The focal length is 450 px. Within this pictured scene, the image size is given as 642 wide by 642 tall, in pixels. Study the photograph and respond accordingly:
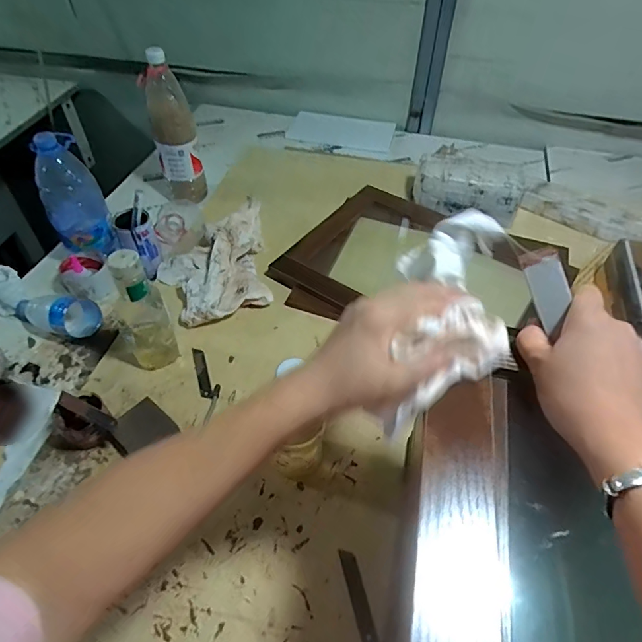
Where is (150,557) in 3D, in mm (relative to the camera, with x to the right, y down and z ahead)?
(-115, 158, 300)

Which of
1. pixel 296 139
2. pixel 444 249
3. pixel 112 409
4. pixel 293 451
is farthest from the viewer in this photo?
pixel 296 139

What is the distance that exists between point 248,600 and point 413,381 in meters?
0.35

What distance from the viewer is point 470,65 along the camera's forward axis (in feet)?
3.74

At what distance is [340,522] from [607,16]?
50.01 inches

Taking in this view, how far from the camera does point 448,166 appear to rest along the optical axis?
3.100 feet

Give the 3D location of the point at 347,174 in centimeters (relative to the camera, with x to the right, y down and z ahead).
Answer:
(6.5, -35.8, 108.8)

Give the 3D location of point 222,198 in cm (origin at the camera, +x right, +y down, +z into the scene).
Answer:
(-21.4, -26.7, 97.4)

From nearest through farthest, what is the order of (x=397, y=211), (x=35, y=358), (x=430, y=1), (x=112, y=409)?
(x=112, y=409) → (x=35, y=358) → (x=397, y=211) → (x=430, y=1)

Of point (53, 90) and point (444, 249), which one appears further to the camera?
point (53, 90)

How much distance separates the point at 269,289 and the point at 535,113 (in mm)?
928

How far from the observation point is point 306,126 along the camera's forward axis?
1255 millimetres

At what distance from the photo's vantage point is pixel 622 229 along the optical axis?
36.55 inches

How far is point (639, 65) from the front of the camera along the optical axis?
3.635 ft

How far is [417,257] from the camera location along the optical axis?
0.43m

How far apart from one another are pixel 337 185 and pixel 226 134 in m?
0.39

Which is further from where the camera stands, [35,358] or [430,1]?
[430,1]

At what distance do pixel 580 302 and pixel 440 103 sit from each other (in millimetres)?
1076

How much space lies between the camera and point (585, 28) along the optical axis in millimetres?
1072

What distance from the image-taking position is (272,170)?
1.12m

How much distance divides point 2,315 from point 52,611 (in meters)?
0.66

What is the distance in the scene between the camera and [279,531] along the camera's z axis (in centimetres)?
54.9

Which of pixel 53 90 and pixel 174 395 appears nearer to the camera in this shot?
pixel 174 395
